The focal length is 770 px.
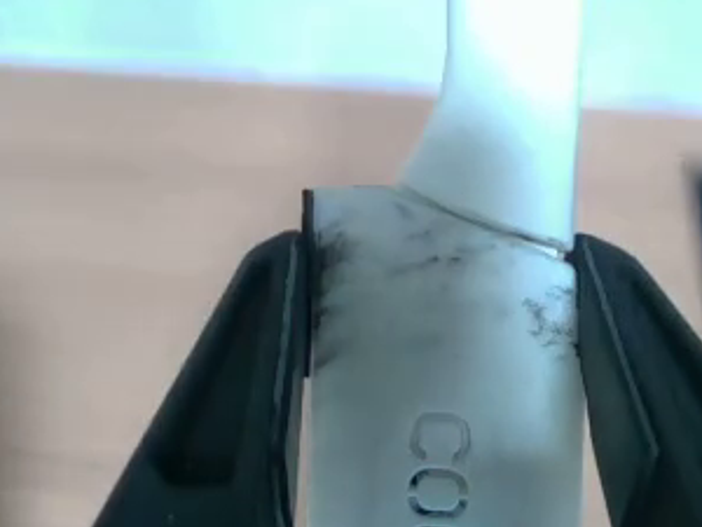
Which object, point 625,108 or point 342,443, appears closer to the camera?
point 342,443

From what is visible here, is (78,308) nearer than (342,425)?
No

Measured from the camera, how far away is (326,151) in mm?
529

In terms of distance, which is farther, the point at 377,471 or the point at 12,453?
the point at 12,453

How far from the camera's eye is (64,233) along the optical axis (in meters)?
0.500

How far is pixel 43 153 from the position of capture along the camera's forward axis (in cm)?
55.2

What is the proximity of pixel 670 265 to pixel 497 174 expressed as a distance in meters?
0.349

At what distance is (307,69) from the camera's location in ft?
1.824

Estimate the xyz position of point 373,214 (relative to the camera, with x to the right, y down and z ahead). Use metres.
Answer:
(0.004, -0.009, 0.141)

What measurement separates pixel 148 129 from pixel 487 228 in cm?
45.9

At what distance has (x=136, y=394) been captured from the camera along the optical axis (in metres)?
0.417

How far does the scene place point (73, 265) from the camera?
1.580 feet

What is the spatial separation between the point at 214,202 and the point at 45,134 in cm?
15.3

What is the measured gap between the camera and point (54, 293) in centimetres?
46.9

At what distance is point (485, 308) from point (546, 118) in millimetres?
36

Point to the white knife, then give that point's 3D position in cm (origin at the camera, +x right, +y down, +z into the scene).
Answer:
(443, 303), at (1.6, 0.7, 13.4)

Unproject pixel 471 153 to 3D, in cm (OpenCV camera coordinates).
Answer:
(2.2, -2.0, 14.0)

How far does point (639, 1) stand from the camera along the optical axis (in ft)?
1.556
